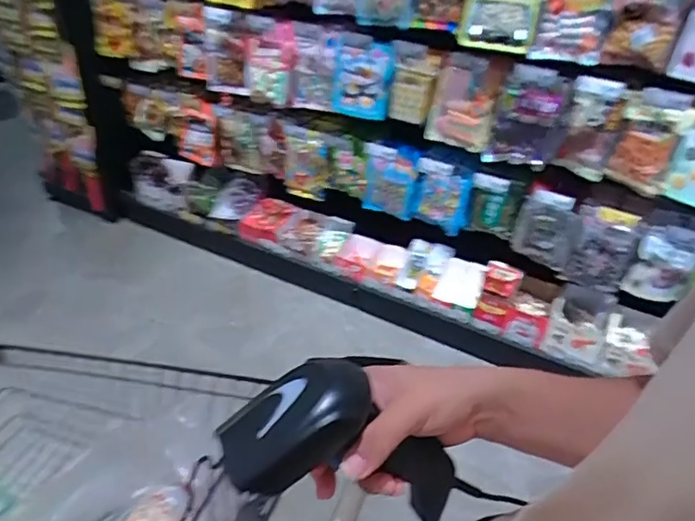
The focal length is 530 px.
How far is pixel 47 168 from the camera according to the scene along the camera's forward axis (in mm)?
2393

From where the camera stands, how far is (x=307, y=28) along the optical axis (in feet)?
5.36

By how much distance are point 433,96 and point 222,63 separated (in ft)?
2.57

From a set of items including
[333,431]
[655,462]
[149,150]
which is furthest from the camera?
[149,150]

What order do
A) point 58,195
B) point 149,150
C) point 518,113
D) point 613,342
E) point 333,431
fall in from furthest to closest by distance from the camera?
point 58,195, point 149,150, point 613,342, point 518,113, point 333,431

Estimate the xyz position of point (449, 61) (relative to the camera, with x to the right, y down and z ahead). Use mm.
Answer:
(290, -566, 1499)

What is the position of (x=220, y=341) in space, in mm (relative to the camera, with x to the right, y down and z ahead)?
(-494, 317, 2053)

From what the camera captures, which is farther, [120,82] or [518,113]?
[120,82]

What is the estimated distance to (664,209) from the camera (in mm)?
1554

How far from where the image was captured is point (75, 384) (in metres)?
0.93

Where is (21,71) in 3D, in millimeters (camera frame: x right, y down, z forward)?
(-1303, -756, 2109)

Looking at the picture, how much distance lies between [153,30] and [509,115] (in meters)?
1.32

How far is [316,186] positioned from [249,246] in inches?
14.91

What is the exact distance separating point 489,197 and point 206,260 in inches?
46.86

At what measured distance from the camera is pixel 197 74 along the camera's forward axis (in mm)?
1939

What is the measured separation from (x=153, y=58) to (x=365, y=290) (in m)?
1.20

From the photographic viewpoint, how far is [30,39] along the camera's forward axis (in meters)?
1.92

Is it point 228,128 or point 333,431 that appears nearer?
point 333,431

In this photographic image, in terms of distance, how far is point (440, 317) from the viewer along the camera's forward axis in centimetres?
190.8

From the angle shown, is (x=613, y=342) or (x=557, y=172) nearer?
(x=557, y=172)

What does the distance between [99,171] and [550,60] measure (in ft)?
6.22

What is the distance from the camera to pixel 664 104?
1.31m

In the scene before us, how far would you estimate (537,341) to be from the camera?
1.75 meters
